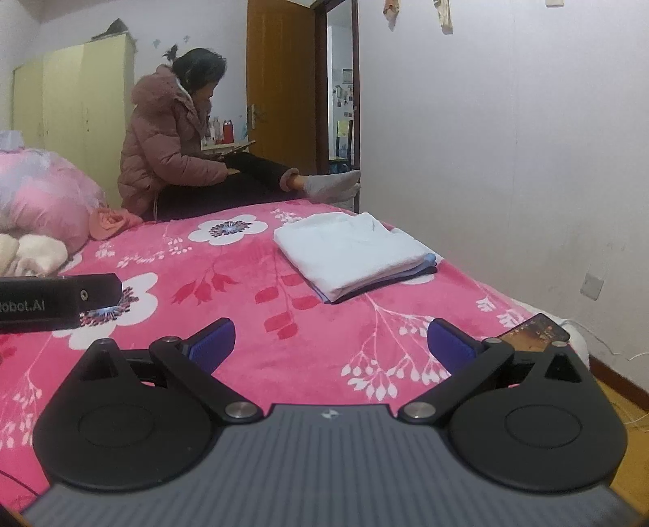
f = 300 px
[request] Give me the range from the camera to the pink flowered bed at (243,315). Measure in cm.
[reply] 48.1 cm
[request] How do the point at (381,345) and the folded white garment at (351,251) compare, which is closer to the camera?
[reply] the point at (381,345)
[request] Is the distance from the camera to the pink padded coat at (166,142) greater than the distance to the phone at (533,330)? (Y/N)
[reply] Y
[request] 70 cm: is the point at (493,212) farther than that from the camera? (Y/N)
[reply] Y
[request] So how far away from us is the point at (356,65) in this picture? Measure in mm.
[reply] 1862 mm
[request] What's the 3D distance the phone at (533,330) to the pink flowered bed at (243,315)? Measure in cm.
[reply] 46.4 cm
